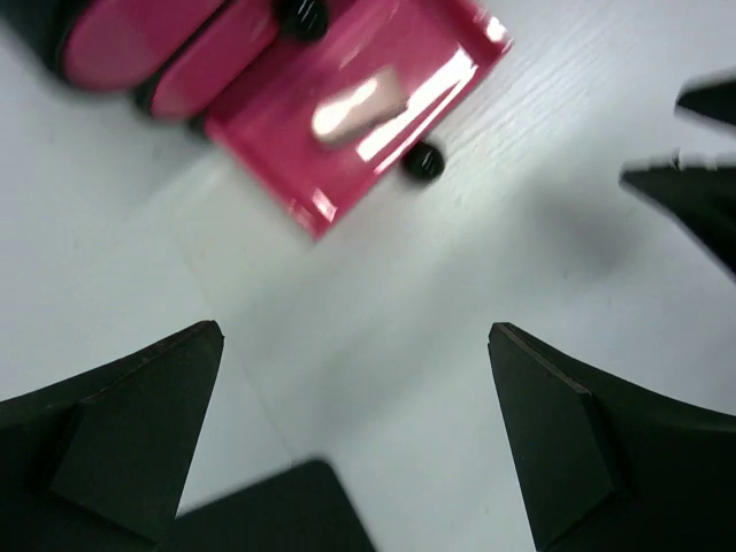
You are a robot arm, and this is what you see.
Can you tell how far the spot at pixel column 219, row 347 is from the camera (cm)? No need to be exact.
About 15 cm.
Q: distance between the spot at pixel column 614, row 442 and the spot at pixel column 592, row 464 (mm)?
Estimated: 9 mm.
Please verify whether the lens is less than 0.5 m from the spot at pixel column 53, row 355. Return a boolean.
true
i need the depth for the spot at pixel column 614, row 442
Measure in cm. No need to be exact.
It's 7 cm away.
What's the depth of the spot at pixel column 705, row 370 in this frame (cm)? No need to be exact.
33 cm or so.
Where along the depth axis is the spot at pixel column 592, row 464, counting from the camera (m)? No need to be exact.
The spot at pixel column 592, row 464 sits about 0.08 m away.
